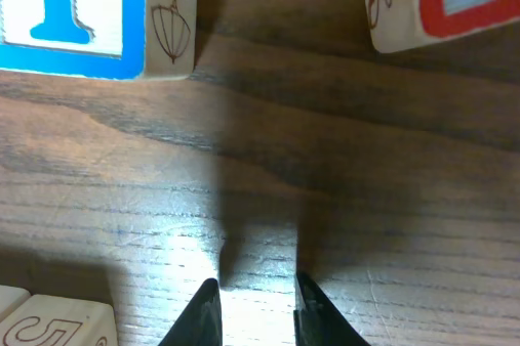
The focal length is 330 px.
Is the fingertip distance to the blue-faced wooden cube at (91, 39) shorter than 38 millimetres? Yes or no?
no
